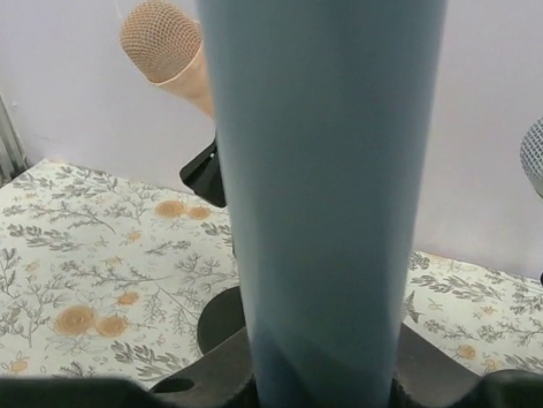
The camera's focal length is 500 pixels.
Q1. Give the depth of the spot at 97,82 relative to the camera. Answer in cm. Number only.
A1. 66.4

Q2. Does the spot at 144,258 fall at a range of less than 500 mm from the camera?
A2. no

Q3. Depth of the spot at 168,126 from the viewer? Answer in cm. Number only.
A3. 66.2

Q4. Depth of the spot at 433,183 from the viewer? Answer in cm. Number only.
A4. 56.5

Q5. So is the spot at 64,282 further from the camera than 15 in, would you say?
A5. yes

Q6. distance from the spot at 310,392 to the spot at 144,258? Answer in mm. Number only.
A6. 565

